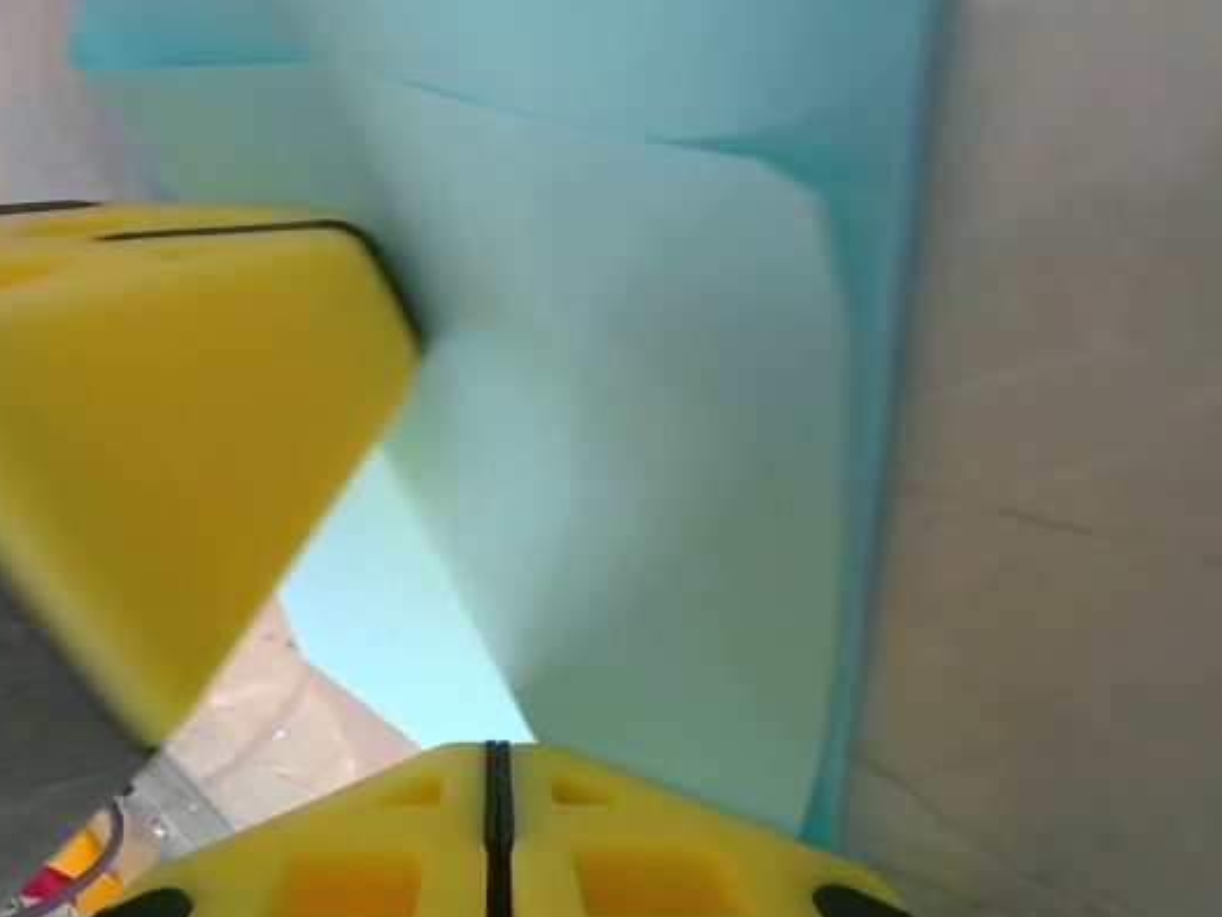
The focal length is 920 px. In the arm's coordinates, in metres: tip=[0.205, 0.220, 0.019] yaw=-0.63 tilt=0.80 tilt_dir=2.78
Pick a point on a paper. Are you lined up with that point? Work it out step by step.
Paper: pixel (685, 466)
Where the gripper would land if it went straight down: (578, 716)
Gap right in the picture ≈ 0.009 m
Gap up in the picture ≈ 0.041 m
Picture right, in the arm's axes = (cos(yaw), sin(yaw)) = (cos(-0.63), sin(-0.63)) = (0.808, -0.589)
Picture up, in the arm's axes = (-sin(yaw), cos(yaw)) = (0.589, 0.808)
Move = gap right × picture right + gap up × picture up = 0.009 × (0.808, -0.589) + 0.041 × (0.589, 0.808) = (0.031, 0.028) m
New position = tip + move = (0.205, 0.220) + (0.031, 0.028) = (0.236, 0.248) m
Distance to move = √(0.031² + 0.028²) = 0.042 m
Lined up (within 0.02 m)? 0.042 ≥ 0.02, so no
